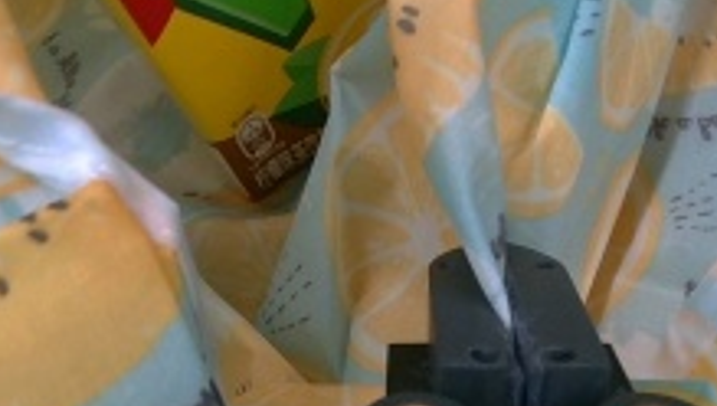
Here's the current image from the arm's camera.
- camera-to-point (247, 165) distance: 156 mm
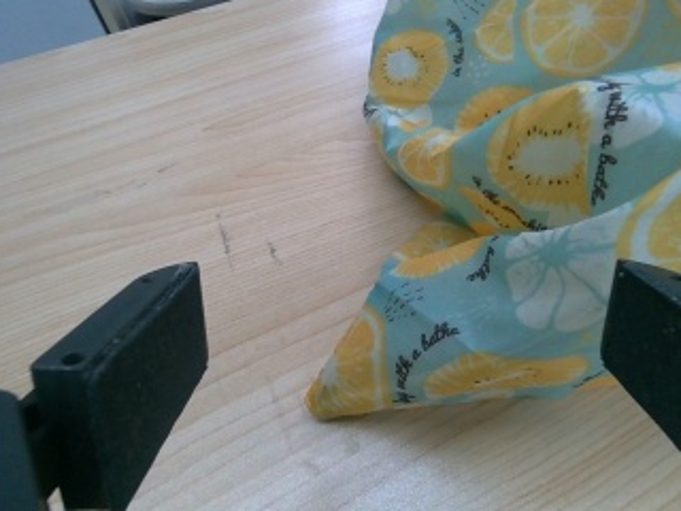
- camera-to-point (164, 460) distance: 172 mm
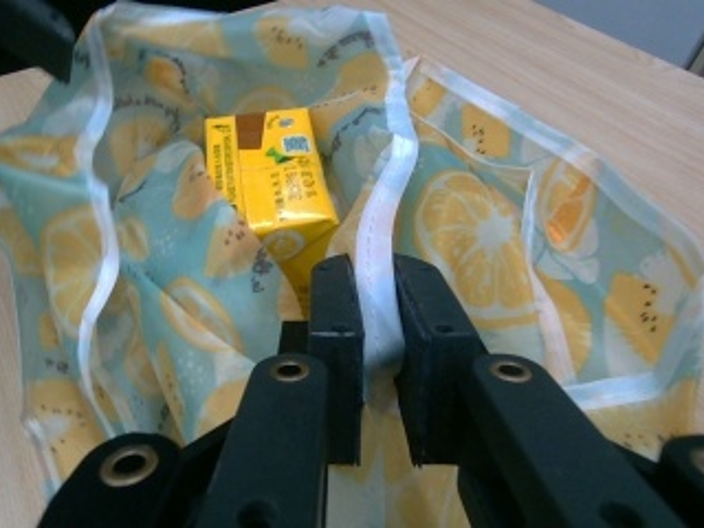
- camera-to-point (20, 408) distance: 212 mm
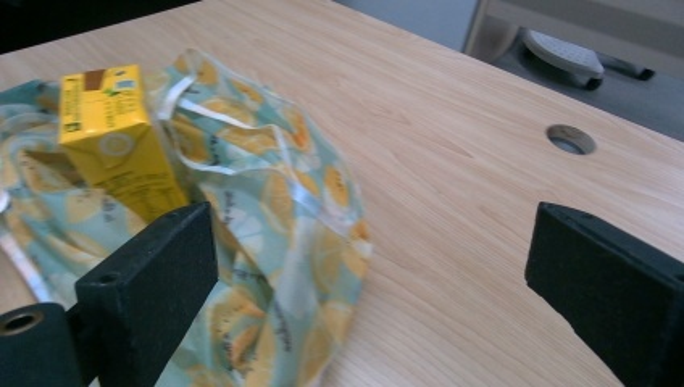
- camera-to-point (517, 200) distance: 299 mm
